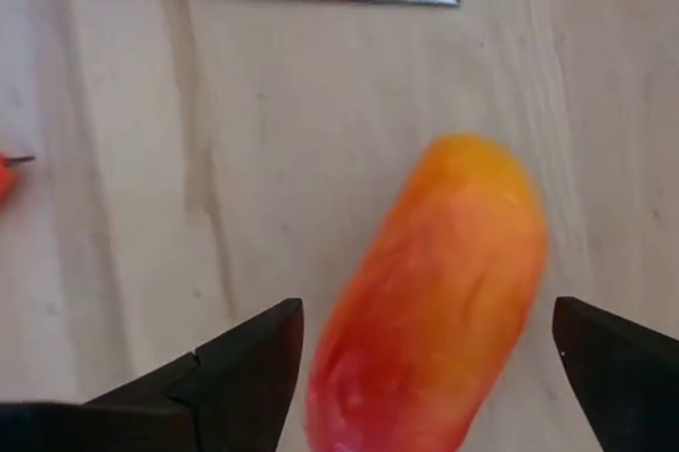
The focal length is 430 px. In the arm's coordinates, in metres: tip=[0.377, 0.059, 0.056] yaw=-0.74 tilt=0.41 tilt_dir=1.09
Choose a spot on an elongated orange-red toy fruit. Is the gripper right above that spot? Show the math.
Elongated orange-red toy fruit: at (432, 306)
Where the gripper would land: (428, 311)
Error right in the image ≈ 0.001 m
Error up in the image ≈ 0.001 m
Image right, in the arm's axes = (cos(yaw), sin(yaw)) = (cos(-0.74), sin(-0.74)) = (0.738, -0.674)
Image up, in the arm's axes = (-sin(yaw), cos(yaw)) = (0.674, 0.738)
Move = error right * image right + error up * image up = 0.001 * (0.738, -0.674) + 0.001 * (0.674, 0.738) = (0.001, 0.000) m
Target = tip + move = (0.377, 0.059) + (0.001, 0.000) = (0.378, 0.059) m
Distance to move = sqrt(0.001^2 + 0.000^2) = 0.001 m
Lined up (within 0.02 m)? 0.001 < 0.02, so yes
